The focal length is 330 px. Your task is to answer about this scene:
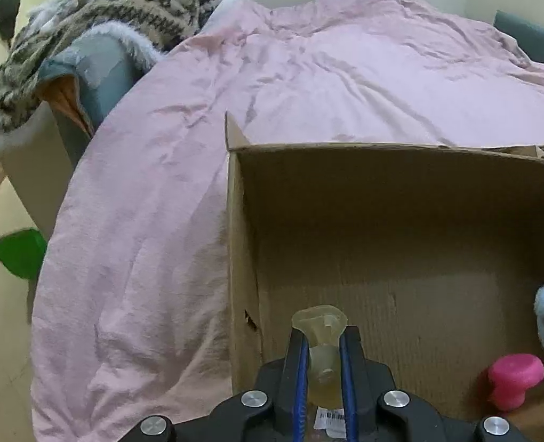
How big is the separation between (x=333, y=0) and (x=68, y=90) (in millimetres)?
1217

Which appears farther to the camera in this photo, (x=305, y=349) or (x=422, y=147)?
(x=422, y=147)

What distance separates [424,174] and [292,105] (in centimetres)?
41.5

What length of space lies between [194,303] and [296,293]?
0.311ft

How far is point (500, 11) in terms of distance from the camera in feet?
3.378

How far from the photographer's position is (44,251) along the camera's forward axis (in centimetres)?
85.5

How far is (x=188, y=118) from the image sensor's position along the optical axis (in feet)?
1.592

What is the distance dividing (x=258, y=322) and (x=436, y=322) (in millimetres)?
139

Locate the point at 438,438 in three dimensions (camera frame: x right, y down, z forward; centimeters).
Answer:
(3.5, 4.8, 5.4)

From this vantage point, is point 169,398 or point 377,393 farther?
point 169,398

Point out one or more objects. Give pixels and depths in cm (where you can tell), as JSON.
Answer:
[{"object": "open cardboard box", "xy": [241, 270]}, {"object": "pink mushroom-shaped toy", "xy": [516, 375], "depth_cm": 16.9}, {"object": "pale yellow translucent soft toy", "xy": [321, 329], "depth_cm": 12.1}, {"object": "pink duvet", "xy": [327, 73], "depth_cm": 77.4}, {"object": "green bin", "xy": [15, 254]}]

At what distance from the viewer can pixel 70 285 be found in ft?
0.893

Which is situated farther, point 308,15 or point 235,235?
point 308,15

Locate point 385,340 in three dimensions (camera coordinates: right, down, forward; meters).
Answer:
(0.083, 0.090, 0.223)

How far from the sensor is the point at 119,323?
26.2 cm

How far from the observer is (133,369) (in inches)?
9.45

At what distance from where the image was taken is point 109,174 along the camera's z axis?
0.353 meters

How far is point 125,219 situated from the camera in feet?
1.086
